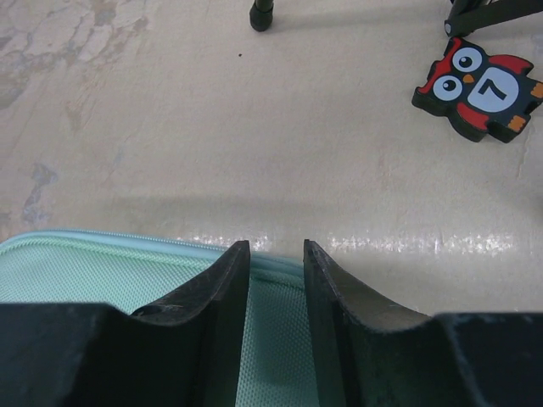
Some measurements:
Q: What's the distance from my viewpoint to pixel (397,293)? I need it in cm.
A: 22.0
Q: please estimate depth for the kit located at (94,271)
I need it in cm.
A: 18.2
Q: Need to know the nearer one: pixel (213,288) or pixel (197,190).
A: pixel (213,288)
Q: Are the camera and pixel (5,268) less than 9.2 cm apart? Return a boolean.
A: False
Q: What's the camera's distance to pixel (172,80)? I need it in cm.
A: 29.0
